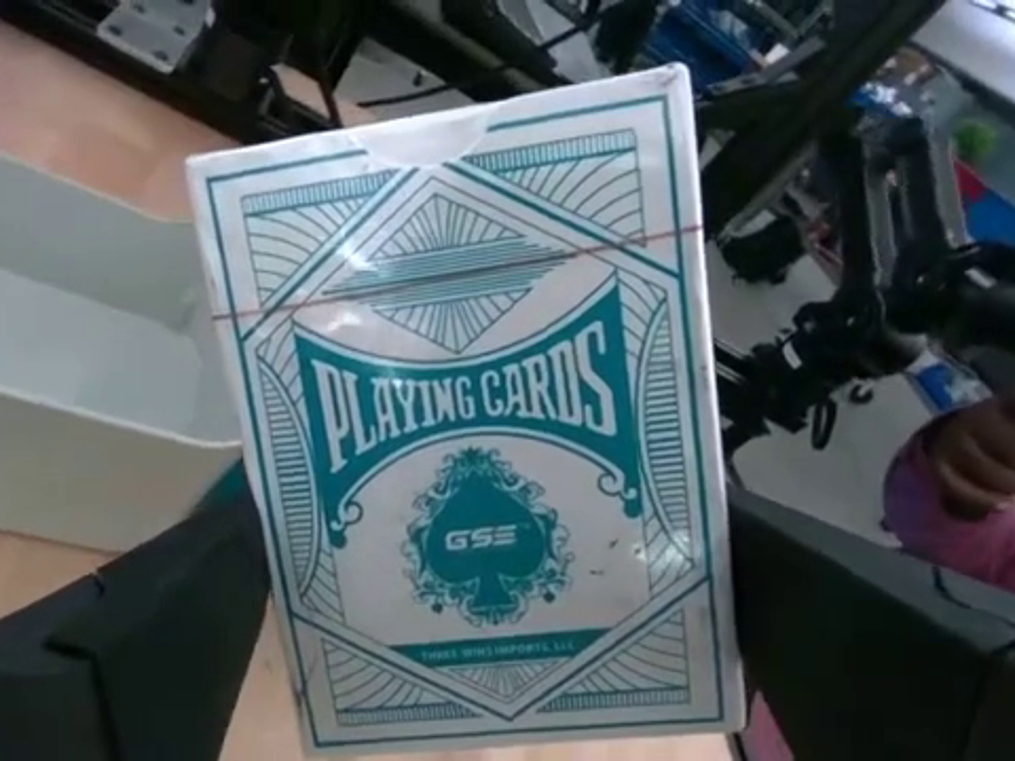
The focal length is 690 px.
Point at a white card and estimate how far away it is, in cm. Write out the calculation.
Pixel: (457, 250)
Opposite edges: (250, 480), (714, 396)
Span in pixels = √((714 - 250)² + (480 - 396)²) = 472 px
Physical span ≈ 6.3 cm
Distance from the camera = focal length × physical span / span in pixels = 690 × 6.3 / 472 = 9.2 cm
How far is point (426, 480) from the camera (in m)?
0.092
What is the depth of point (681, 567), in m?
0.091
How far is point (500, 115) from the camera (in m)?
0.085
